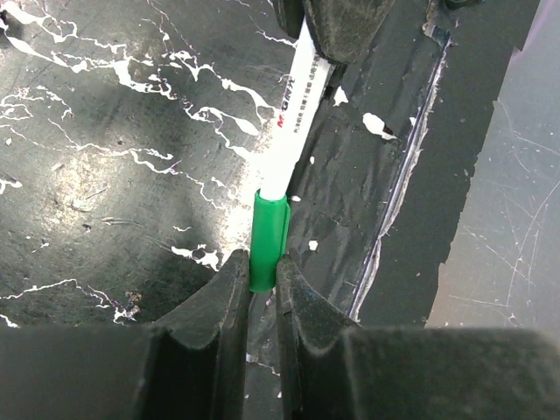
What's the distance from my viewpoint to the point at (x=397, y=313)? It's 246 millimetres away.
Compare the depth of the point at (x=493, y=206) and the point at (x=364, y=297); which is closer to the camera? the point at (x=364, y=297)
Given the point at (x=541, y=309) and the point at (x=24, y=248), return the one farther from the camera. The point at (x=541, y=309) lies farther out.
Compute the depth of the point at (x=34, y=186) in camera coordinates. The point at (x=34, y=186) sits about 182 millimetres away.
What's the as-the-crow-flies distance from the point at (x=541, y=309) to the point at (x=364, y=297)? I'd say 156 millimetres.
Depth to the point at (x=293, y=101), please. Around 106 millimetres.
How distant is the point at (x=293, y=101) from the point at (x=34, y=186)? ~147 millimetres
